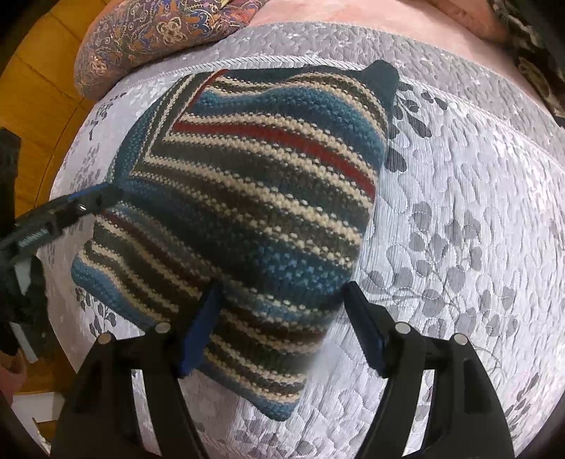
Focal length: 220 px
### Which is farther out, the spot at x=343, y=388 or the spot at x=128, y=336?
That would be the spot at x=128, y=336.

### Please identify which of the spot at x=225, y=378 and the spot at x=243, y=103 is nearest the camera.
Going with the spot at x=225, y=378.

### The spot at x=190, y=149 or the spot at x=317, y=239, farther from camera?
That would be the spot at x=190, y=149.

